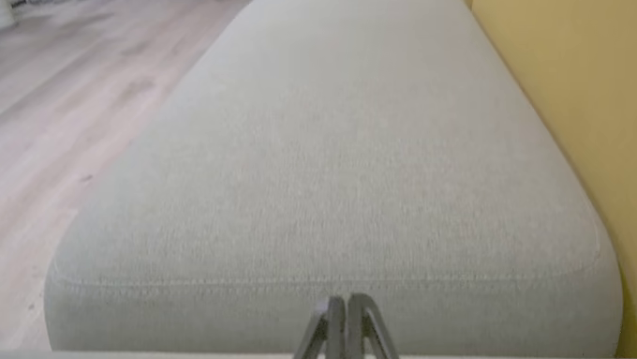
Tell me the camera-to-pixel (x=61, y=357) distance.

316 millimetres

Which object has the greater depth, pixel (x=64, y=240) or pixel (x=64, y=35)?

Pixel (x=64, y=35)

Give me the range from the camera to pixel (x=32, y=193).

1247 millimetres

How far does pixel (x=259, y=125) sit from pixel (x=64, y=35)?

2526 millimetres

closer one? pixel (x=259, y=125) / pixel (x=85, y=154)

Pixel (x=259, y=125)

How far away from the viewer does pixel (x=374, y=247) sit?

395 millimetres

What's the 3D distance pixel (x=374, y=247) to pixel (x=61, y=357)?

253 millimetres

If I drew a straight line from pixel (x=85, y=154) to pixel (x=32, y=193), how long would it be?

210 millimetres

